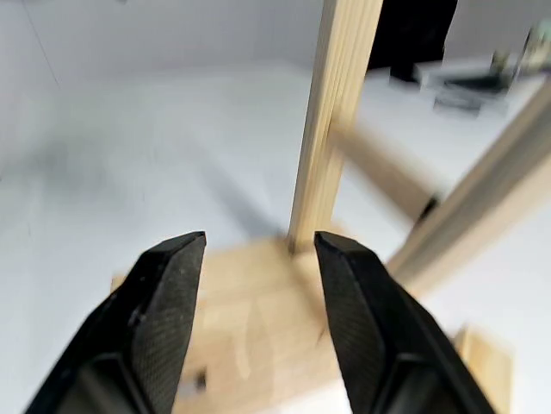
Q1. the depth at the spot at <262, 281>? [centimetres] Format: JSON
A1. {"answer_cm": 24}

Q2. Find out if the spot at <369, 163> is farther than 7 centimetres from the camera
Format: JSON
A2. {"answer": true}

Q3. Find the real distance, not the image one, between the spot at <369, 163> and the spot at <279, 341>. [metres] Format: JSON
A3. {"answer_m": 0.14}

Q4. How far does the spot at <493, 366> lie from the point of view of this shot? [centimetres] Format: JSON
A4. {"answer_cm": 19}

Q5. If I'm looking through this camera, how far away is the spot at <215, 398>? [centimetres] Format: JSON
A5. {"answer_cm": 17}

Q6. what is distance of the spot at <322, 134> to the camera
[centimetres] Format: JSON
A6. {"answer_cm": 18}

